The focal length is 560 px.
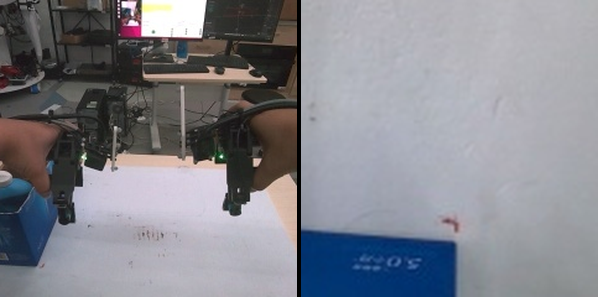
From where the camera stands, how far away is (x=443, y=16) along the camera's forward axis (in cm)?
28.0

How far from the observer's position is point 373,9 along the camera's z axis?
279 millimetres

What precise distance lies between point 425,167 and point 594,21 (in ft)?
0.378

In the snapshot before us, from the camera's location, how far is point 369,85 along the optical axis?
290 mm

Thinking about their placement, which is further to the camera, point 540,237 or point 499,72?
point 540,237

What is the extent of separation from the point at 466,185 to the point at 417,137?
3.8cm

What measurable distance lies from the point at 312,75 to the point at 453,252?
117 millimetres

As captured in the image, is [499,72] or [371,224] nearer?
[499,72]

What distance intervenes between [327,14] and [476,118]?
0.288 feet

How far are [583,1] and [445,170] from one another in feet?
0.367

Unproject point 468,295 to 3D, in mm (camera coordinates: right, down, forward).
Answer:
(12, 88, 327)

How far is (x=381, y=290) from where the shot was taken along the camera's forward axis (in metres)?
0.261

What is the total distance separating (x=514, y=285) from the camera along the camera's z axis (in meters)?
0.325

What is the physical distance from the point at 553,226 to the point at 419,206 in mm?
77

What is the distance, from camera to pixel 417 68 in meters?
0.287

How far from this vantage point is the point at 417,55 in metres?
0.285

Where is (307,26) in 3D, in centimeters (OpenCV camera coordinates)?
(-6.7, -5.8, 28.2)

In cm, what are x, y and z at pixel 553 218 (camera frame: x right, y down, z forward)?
(6.0, 4.0, 31.2)

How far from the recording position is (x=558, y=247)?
31.7 cm

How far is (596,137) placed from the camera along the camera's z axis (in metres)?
0.297

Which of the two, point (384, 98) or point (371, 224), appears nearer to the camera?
point (384, 98)
